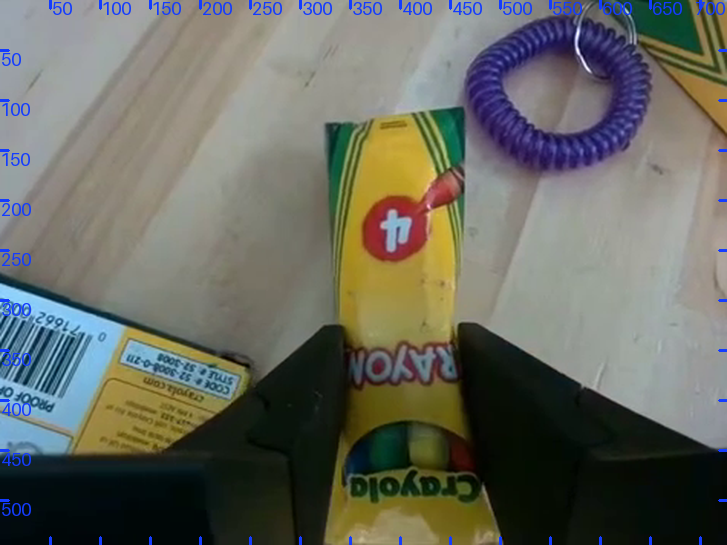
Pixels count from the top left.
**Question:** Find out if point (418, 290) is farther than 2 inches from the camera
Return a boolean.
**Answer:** True

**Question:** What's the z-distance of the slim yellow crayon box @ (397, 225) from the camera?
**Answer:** Roughly 4.2 inches

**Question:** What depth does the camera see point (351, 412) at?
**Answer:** Roughly 3.8 inches

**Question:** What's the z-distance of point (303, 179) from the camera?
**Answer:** Roughly 5.4 inches

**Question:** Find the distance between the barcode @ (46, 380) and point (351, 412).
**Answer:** Roughly 2.6 inches

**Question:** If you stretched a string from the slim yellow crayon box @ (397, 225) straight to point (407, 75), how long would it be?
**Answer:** Roughly 2.6 inches

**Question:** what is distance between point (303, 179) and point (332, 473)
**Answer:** Roughly 3.0 inches

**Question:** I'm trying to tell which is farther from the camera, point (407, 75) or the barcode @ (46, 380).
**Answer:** Point (407, 75)

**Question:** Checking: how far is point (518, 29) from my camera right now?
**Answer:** Roughly 5.9 inches

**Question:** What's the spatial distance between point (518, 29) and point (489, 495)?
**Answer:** Roughly 5.1 inches

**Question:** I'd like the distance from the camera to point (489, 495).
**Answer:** Roughly 3.5 inches

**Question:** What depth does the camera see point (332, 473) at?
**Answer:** Roughly 3.6 inches

